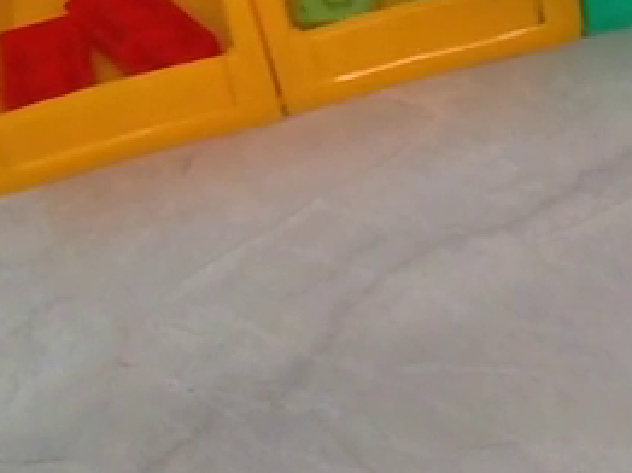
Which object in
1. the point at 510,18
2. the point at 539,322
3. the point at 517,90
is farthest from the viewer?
the point at 517,90

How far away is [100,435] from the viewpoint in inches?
13.61

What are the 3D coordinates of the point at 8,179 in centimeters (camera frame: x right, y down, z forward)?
(-11.3, -2.1, 37.2)

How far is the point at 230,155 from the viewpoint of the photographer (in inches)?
15.66

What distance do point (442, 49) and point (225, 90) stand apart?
3.29 inches

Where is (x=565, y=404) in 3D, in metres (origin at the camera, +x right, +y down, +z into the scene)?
(0.087, 0.058, 0.320)

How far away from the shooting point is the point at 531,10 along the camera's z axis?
14.22 inches

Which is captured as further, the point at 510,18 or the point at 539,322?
the point at 510,18

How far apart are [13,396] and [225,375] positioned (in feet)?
0.26

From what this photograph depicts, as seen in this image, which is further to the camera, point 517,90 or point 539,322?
point 517,90

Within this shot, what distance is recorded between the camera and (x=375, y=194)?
1.236 ft

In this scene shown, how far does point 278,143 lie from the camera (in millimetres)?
397

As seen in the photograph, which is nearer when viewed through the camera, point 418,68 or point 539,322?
point 539,322

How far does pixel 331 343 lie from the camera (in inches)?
13.68

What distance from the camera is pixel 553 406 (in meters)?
0.32

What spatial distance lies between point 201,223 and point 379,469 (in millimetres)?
124

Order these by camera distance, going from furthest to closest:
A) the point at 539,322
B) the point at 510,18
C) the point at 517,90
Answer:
the point at 517,90, the point at 510,18, the point at 539,322

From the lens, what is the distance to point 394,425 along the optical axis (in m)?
0.33

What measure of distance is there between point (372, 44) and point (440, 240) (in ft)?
0.26

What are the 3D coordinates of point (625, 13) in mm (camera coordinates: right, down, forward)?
(121, -87, 361)

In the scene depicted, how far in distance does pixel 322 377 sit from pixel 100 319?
0.09m

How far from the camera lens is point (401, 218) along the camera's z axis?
1.210 ft
